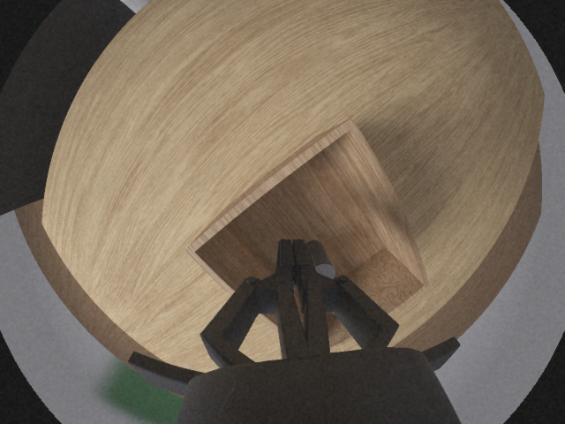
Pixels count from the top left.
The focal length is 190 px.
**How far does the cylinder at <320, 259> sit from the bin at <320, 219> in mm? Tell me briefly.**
About 49 mm apart.

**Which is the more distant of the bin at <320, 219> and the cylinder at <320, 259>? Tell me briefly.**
The bin is farther.

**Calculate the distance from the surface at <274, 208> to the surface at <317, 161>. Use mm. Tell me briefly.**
Somewhere around 65 mm.

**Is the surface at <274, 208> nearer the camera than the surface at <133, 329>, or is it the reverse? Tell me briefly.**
That's the surface at <274, 208>.

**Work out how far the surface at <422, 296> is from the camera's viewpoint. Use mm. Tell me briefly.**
Somewhere near 254 mm.

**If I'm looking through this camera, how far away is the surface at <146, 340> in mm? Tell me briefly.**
It's about 275 mm away.

